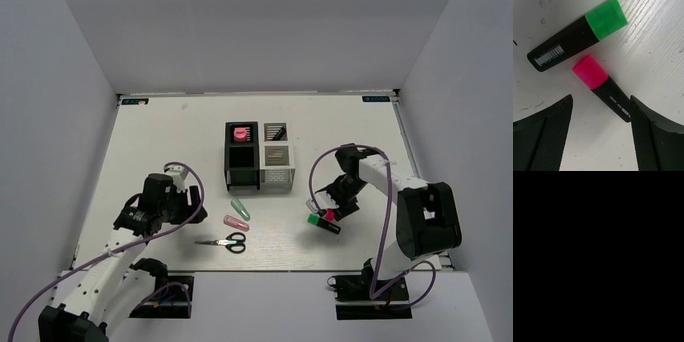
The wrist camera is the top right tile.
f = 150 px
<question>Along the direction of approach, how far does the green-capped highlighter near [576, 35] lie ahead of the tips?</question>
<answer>0.040m.</answer>
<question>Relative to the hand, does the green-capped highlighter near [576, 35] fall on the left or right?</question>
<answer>Left.</answer>
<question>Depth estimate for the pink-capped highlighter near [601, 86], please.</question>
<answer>0.165m.</answer>
